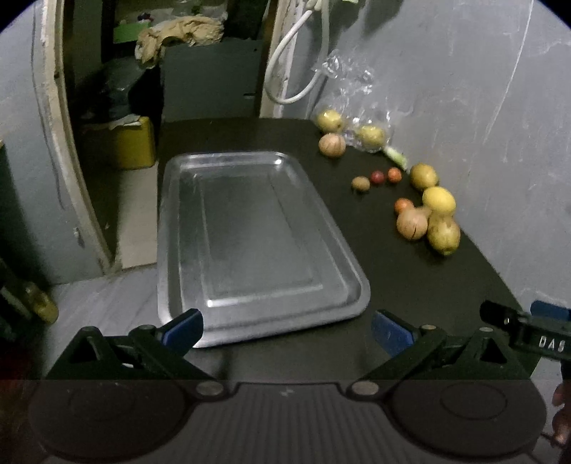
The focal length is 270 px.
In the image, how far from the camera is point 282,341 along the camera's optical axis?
227 millimetres

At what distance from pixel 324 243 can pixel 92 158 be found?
1.801 meters

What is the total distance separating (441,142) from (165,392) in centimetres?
54.9

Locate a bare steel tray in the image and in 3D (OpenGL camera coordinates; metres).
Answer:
(249, 228), at (-0.046, 0.024, -0.317)

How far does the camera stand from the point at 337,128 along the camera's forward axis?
0.539 m

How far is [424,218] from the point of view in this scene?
0.342 meters

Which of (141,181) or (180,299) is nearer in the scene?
(180,299)

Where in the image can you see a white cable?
(288, 100)

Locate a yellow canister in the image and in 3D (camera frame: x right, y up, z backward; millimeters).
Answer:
(134, 142), at (-991, 683, -1405)

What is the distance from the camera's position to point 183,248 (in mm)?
277

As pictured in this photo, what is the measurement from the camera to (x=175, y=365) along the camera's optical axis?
0.234 feet

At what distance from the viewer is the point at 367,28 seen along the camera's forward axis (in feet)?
1.586

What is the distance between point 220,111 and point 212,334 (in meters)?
1.187

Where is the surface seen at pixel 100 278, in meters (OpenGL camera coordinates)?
(-0.880, -0.144, -1.016)

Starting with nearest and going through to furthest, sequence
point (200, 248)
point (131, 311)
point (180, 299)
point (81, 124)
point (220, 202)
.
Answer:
point (180, 299) → point (200, 248) → point (220, 202) → point (131, 311) → point (81, 124)

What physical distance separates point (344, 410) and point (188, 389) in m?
0.038

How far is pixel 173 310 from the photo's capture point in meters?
0.214

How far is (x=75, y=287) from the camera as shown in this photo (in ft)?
3.104

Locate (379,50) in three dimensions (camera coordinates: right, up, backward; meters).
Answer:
(0.224, 0.480, -0.480)

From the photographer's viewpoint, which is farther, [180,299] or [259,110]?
[259,110]
